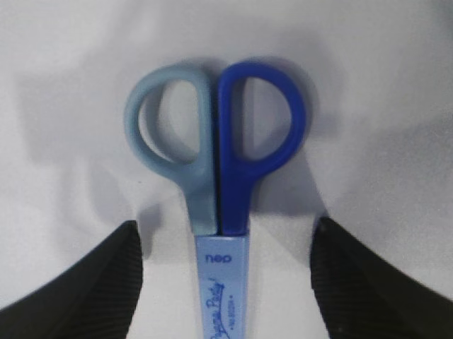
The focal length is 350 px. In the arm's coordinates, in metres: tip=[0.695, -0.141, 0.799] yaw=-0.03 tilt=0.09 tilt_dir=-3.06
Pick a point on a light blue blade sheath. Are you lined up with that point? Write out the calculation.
Light blue blade sheath: at (222, 275)
Spot straight below the gripper: (224, 228)
Offset right in the image ~ 0.000 m
Offset up in the image ~ -0.013 m
Image right, in the arm's axes = (cos(yaw), sin(yaw)) = (cos(-0.03), sin(-0.03)) = (1.000, -0.030)
Image up, in the arm's axes = (-sin(yaw), cos(yaw)) = (0.030, 1.000)
Move = offset right * image right + offset up * image up = 0.000 * (1.000, -0.030) + (-0.013) * (0.030, 1.000) = (0.000, -0.013) m
New position = tip + move = (0.695, -0.141) + (0.000, -0.013) = (0.695, -0.154) m
Length of the move = sqrt(0.000**2 + (-0.013)**2) = 0.013 m
Lined up (within 0.02 m)? 0.013 < 0.02, so yes
